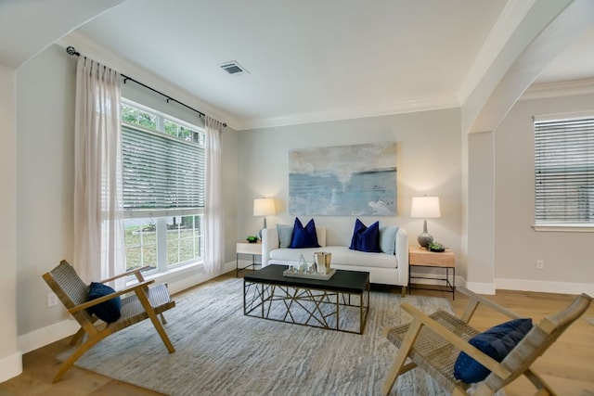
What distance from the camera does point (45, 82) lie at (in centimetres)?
230

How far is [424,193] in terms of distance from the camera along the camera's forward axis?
13.2 ft

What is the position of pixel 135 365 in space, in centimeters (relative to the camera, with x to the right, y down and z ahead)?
(-119, 124, 197)

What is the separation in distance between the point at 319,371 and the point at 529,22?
2891 millimetres

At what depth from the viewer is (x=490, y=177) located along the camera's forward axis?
344 cm

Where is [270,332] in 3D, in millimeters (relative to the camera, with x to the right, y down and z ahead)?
(-247, 1256, 2480)

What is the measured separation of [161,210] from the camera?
3453 millimetres

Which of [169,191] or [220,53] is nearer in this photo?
[220,53]

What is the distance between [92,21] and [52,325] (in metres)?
2.63

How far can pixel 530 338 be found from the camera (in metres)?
1.09

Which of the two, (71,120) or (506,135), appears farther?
(506,135)

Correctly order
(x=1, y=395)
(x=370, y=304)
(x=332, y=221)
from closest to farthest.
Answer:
1. (x=1, y=395)
2. (x=370, y=304)
3. (x=332, y=221)

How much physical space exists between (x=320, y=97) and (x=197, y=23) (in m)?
2.02

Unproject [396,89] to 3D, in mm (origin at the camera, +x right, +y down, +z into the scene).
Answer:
(1360, -1481, 3625)

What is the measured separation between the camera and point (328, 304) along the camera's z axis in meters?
3.15

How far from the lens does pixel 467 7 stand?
2070mm

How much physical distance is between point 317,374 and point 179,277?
8.36 feet

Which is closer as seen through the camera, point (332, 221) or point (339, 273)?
point (339, 273)

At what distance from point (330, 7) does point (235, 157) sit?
3313mm

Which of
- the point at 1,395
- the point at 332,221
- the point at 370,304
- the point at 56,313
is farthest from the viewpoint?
the point at 332,221

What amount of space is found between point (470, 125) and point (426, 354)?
294 cm

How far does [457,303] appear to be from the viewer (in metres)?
3.19

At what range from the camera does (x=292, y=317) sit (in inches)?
109
